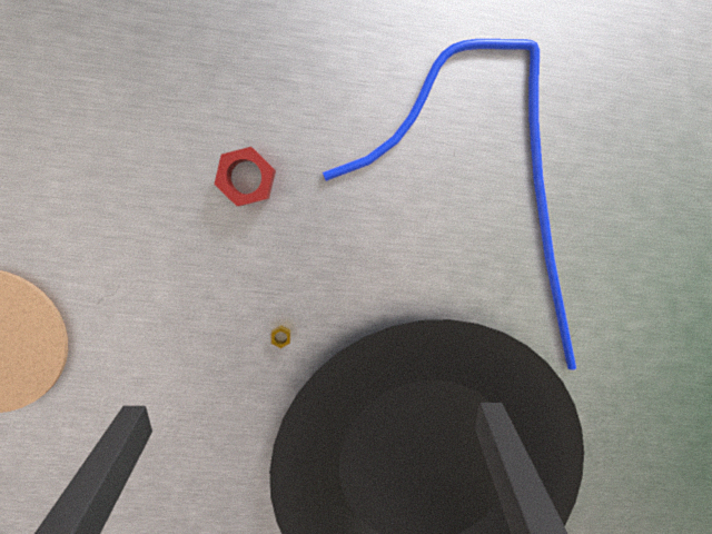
In the real scene, the nut at column 227, row 171 and the plate at column 418, row 435 are separated by 0.223 m, point to point.
Straight-line distance, pixel column 427, row 188 to pixel column 260, row 131: 0.114 m.
The camera is separated from the nut at column 227, row 171 by 0.265 m.
Taking pixel column 348, row 40 as the reference, pixel column 367, row 503 is farther away by 0.046 m.
